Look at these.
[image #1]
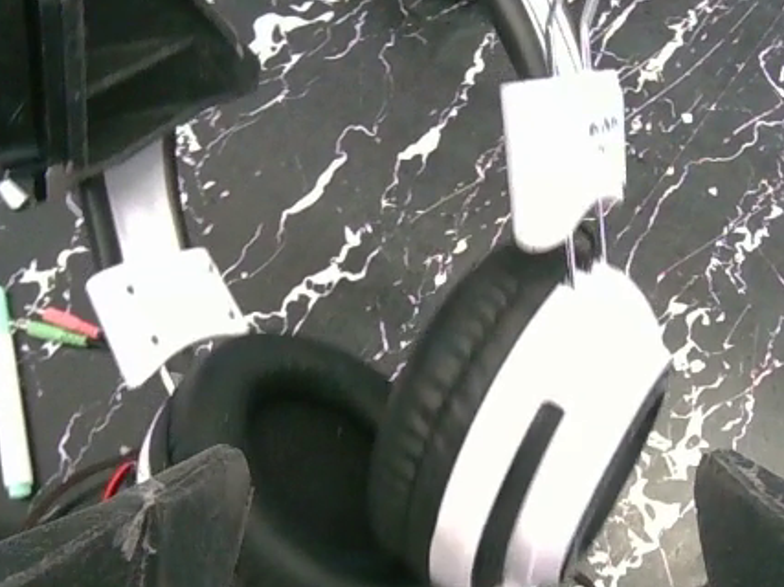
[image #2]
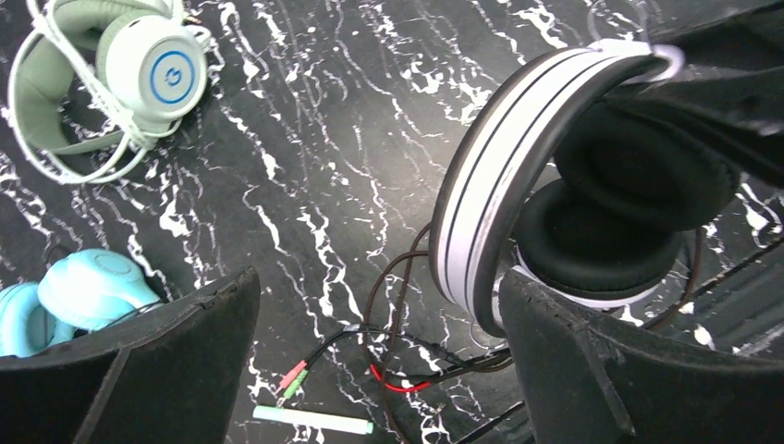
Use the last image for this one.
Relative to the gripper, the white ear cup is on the left.
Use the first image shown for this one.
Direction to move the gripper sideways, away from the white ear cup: left.
